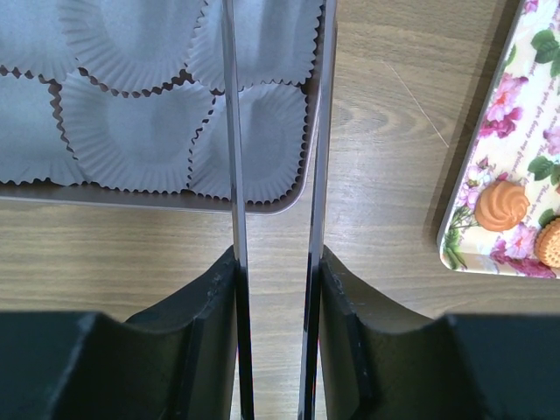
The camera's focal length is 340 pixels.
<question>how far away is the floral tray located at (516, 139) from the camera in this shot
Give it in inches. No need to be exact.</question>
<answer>10 in</answer>
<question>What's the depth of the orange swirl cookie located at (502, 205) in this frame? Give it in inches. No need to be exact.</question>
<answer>10 in</answer>
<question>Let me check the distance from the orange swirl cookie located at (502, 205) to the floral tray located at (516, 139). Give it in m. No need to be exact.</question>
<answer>0.05 m</answer>
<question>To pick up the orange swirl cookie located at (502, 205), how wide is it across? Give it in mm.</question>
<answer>39 mm</answer>
